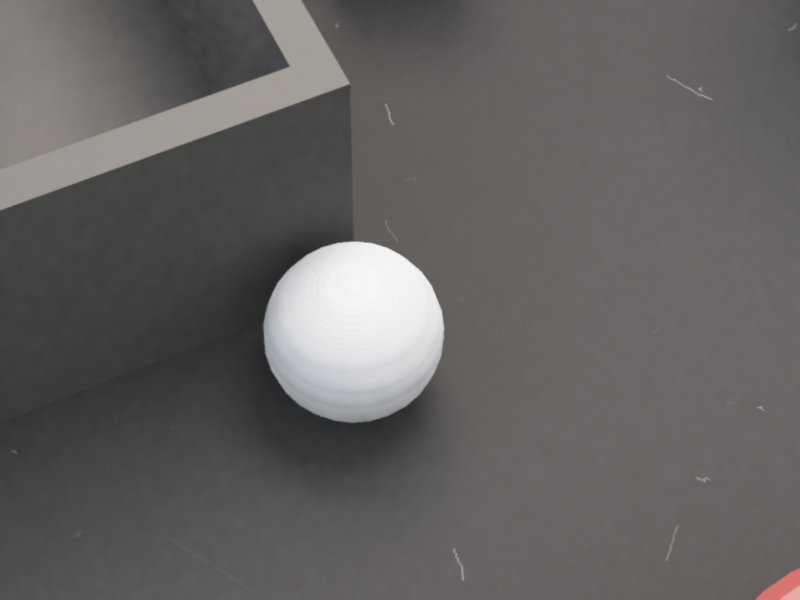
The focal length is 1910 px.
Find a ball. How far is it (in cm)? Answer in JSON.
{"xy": [353, 332], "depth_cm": 40.2}
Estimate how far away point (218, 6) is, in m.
0.436
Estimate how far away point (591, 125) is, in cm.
47.9
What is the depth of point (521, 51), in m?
0.492
